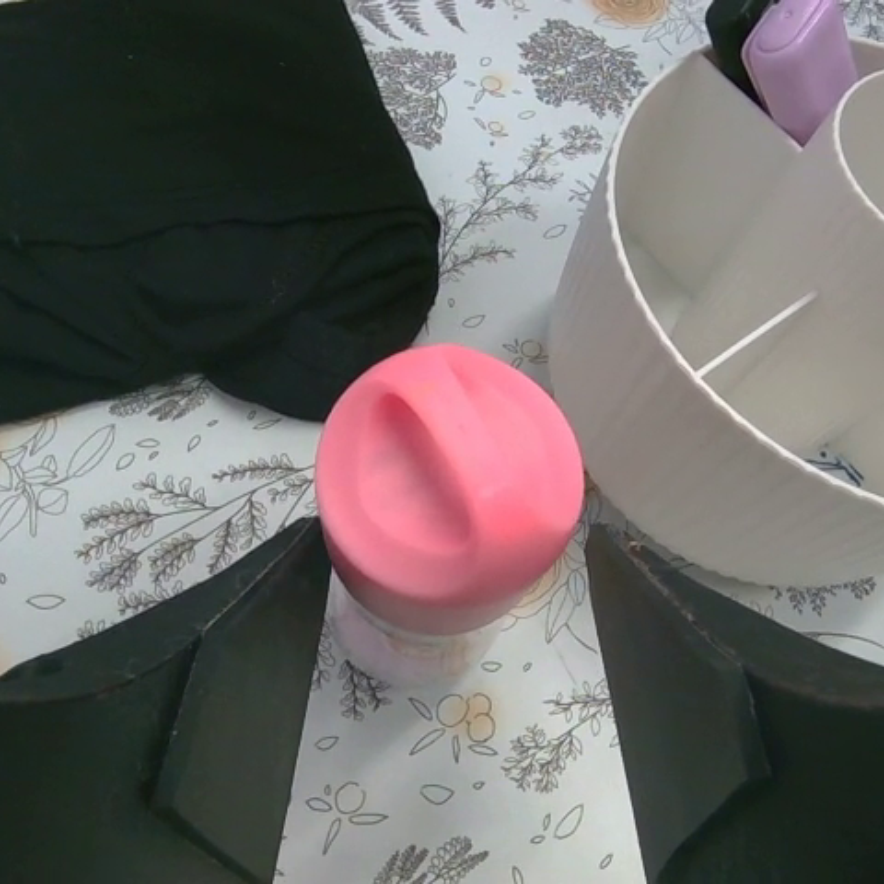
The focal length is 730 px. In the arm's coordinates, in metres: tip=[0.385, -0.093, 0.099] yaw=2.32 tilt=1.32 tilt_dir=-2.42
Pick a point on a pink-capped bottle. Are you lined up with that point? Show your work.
Pink-capped bottle: pixel (448, 461)
Where the gripper would land if lowered straight down: (457, 536)
Error right in the picture: about -0.008 m
Error up in the picture: about -0.004 m
Picture right, in the arm's axes = (cos(yaw), sin(yaw)) = (cos(2.32), sin(2.32)) = (-0.681, 0.732)
Picture up, in the arm's axes = (-sin(yaw), cos(yaw)) = (-0.732, -0.681)
Move = error right * picture right + error up * picture up = -0.008 * (-0.681, 0.732) + (-0.004) * (-0.732, -0.681) = (0.008, -0.003) m
New position = tip + move = (0.385, -0.093) + (0.008, -0.003) = (0.393, -0.096) m
Length of the move = sqrt(0.008^2 + (-0.003)^2) = 0.009 m
Lined up (within 0.02 m)? 0.009 < 0.02, so yes
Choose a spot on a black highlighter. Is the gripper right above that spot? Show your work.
Black highlighter: pixel (726, 28)
Where the gripper would land if lowered straight down: (457, 536)
Error right in the picture: about 0.063 m
Error up in the picture: about 0.128 m
Picture right, in the arm's axes = (cos(yaw), sin(yaw)) = (cos(2.32), sin(2.32)) = (-0.681, 0.732)
Picture up, in the arm's axes = (-sin(yaw), cos(yaw)) = (-0.732, -0.681)
Move = error right * picture right + error up * picture up = 0.063 * (-0.681, 0.732) + 0.128 * (-0.732, -0.681) = (-0.137, -0.041) m
New position = tip + move = (0.385, -0.093) + (-0.137, -0.041) = (0.248, -0.134) m
Length of the move = sqrt((-0.137)^2 + (-0.041)^2) = 0.143 m
Lined up (within 0.02 m)? 0.143 >= 0.02, so no
